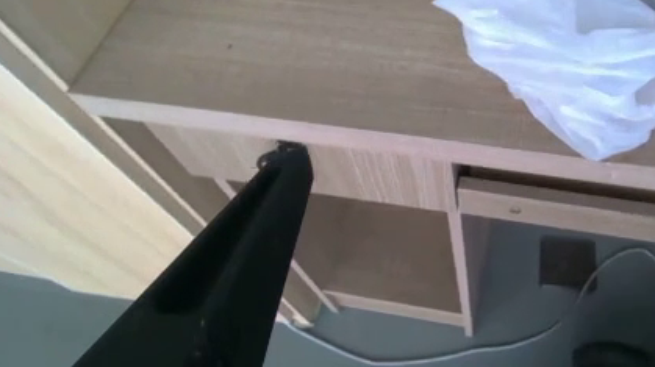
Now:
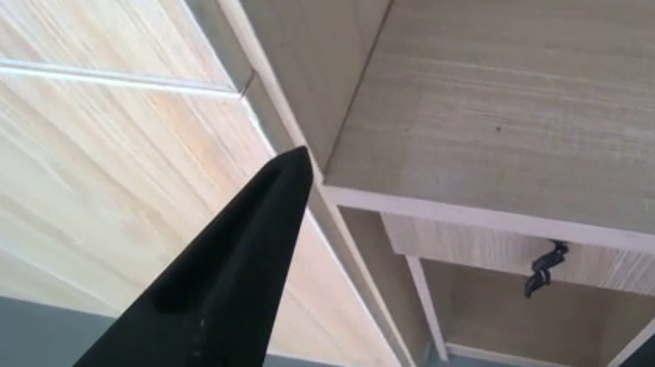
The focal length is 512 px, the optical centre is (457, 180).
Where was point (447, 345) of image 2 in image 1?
[328, 294]
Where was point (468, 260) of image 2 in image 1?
[248, 176]
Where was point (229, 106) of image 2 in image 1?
out of view
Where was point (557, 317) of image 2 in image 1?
[431, 266]
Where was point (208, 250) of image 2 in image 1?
on the gripper
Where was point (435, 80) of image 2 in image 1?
[191, 8]
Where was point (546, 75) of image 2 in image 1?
[286, 2]
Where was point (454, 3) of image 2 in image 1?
out of view
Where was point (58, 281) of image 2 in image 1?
out of view
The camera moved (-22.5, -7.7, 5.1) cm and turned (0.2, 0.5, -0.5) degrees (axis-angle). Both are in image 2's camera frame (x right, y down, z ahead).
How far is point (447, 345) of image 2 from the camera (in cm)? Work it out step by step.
Same point in image 1: (328, 294)
Lens distortion: small
Corrected for the turn = (328, 294) rotated by (-0.2, -0.5, 0.5) degrees = (322, 295)
Shift in x = 322 - 447 = -125 px
Pixels from centre = 322 - 457 = -135 px
Depth = (focal length * move right - pixels from centre * move ahead) / shift = (512 * (-22.5) - (-135) * 5.1) / (-125) = (-11520 - (-688.5)) / (-125) = -10831.5 / (-125) = 86.7 cm
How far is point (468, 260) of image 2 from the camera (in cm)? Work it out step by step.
Same point in image 1: (248, 176)
Lens distortion: small
Corrected for the turn = (248, 176) rotated by (-0.2, -0.5, 0.5) degrees = (243, 176)
Shift in x = 243 - 468 = -225 px
Pixels from centre = 243 - 457 = -214 px
Depth = (focal length * move right - pixels from centre * move ahead) / shift = (512 * (-22.5) - (-214) * 5.1) / (-225) = (-11520 - (-1091.4)) / (-225) = -10428.6 / (-225) = 46.3 cm
